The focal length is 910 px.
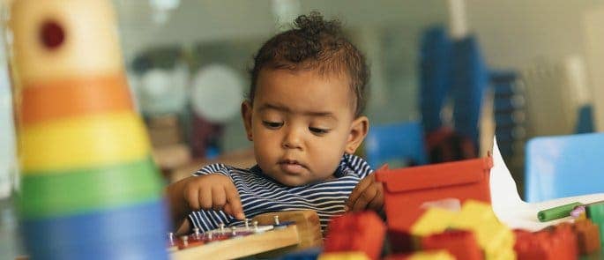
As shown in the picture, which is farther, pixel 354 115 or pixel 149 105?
pixel 149 105

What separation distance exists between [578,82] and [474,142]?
587mm

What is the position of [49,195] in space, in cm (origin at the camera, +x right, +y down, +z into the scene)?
(-10, 3, 37)

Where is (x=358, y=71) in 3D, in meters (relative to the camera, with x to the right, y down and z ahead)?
(0.08, -0.08, 1.21)

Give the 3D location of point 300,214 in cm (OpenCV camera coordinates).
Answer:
(0, 6, 70)

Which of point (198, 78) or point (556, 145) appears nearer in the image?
point (556, 145)

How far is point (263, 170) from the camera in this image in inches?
44.4

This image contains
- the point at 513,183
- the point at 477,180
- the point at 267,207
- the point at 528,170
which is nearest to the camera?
the point at 477,180

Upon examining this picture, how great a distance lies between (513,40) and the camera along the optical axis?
16.6 feet

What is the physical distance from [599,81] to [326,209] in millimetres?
1499

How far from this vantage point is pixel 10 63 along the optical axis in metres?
0.43

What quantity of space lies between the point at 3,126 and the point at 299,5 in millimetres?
2019

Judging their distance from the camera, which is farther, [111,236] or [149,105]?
[149,105]

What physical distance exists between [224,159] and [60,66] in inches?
126

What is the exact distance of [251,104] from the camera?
120 centimetres

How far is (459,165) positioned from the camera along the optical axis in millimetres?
581

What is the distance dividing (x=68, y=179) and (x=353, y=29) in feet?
18.0

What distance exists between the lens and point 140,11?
5660 mm

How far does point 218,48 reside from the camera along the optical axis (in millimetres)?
5711

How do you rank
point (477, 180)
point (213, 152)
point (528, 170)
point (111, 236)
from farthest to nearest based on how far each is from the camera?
point (213, 152) → point (528, 170) → point (477, 180) → point (111, 236)

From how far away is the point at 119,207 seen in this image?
14.7 inches

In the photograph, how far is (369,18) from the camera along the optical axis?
19.2 feet

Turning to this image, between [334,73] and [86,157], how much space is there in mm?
772
